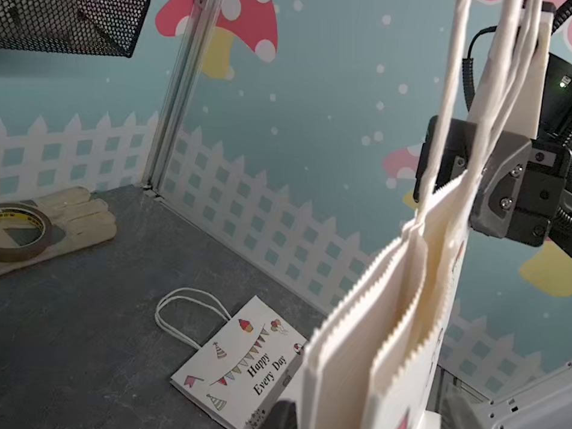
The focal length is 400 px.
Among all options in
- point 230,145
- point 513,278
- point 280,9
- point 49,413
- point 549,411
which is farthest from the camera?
point 230,145

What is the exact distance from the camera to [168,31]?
2.733ft

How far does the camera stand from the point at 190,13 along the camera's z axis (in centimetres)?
85.4

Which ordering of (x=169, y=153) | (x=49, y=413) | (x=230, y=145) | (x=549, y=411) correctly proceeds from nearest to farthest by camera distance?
(x=549, y=411) → (x=49, y=413) → (x=230, y=145) → (x=169, y=153)

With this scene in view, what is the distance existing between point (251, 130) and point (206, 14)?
23.4cm

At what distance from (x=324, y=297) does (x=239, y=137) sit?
380mm

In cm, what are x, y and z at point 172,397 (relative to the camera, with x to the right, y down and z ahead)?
(-14.1, 22.5, 58.3)

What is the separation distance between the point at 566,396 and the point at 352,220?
0.480m

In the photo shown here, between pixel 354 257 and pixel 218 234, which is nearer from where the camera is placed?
pixel 354 257

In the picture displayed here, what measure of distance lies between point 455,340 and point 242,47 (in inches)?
28.18

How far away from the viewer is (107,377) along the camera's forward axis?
578 millimetres

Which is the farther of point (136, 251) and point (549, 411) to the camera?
point (136, 251)

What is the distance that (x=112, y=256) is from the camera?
29.99 inches

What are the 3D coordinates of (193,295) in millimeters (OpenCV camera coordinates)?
(-149, 129, 745)

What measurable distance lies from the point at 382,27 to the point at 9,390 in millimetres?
719

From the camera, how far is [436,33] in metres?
0.667

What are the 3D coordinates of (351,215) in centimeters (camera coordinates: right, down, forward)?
(14.2, 0.1, 83.2)

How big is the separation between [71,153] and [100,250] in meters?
0.185

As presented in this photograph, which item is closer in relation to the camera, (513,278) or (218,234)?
(513,278)

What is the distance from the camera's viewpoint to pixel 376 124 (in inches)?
29.87

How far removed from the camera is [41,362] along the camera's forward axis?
1.861 ft

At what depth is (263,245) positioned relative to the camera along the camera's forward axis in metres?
0.952

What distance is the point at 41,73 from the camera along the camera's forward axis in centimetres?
68.6
